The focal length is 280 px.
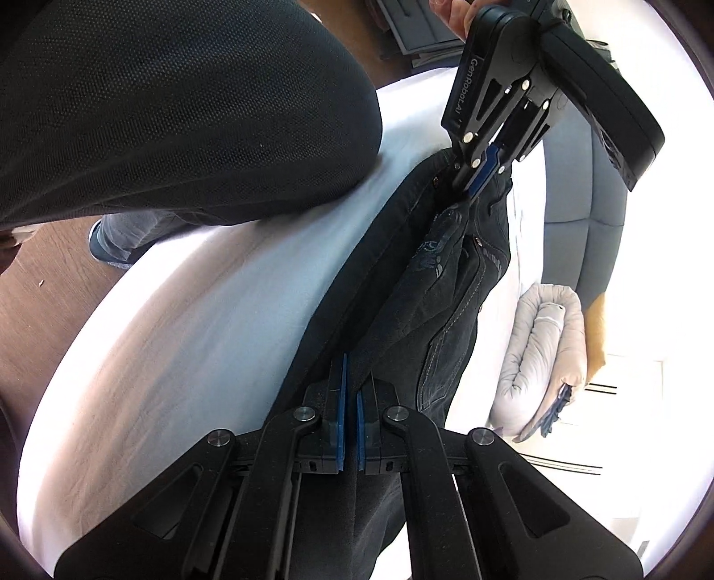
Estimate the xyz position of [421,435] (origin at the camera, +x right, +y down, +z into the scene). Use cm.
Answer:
(2.0, 3.6, 6.8)

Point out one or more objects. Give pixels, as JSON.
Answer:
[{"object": "jeans", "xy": [437, 286]}]

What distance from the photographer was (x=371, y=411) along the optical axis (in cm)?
8.4

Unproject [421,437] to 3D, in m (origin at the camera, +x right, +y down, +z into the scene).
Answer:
(0.019, 0.037, 0.067)

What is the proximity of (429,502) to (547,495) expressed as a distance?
0.030m

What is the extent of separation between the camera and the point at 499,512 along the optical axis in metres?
0.040

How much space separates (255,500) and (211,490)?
0.041ft

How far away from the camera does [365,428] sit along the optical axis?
0.076 meters

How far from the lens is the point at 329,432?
74 millimetres

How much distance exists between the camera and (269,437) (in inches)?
2.63

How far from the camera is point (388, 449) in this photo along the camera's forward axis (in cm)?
6.8

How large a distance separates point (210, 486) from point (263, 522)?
0.060 ft

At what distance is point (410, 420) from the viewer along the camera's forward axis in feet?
0.247

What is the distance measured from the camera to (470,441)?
66 mm
